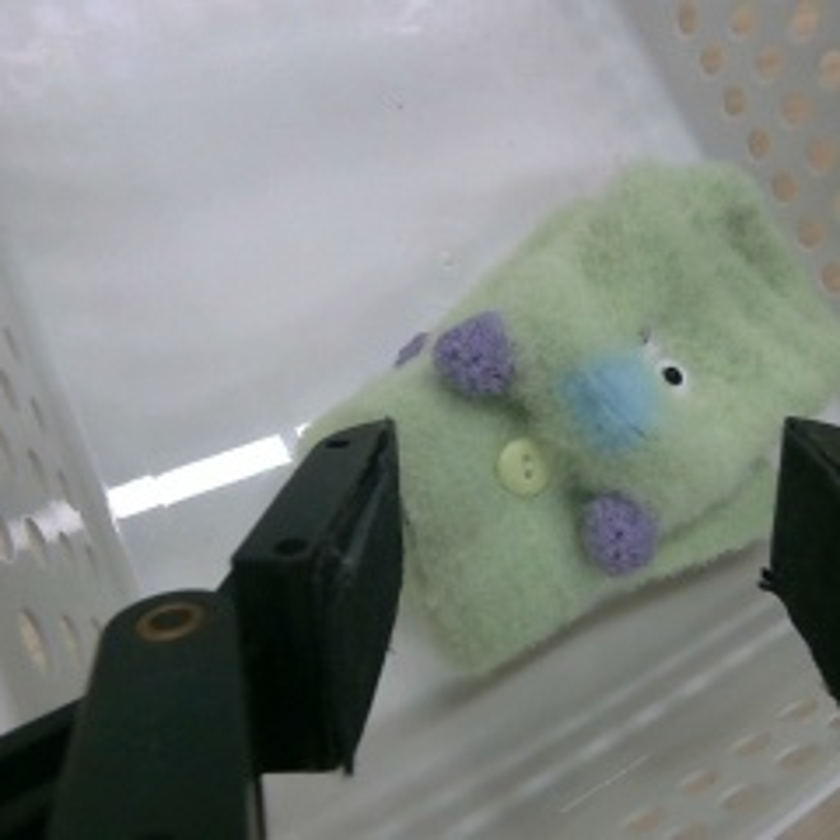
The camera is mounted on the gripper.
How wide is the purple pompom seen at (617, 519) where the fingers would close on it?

1.6 centimeters

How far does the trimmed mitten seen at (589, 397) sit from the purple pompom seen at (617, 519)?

2.4 centimeters

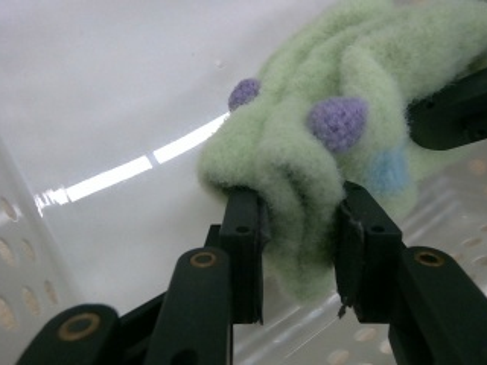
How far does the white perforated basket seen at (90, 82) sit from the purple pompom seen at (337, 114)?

11.2 centimeters

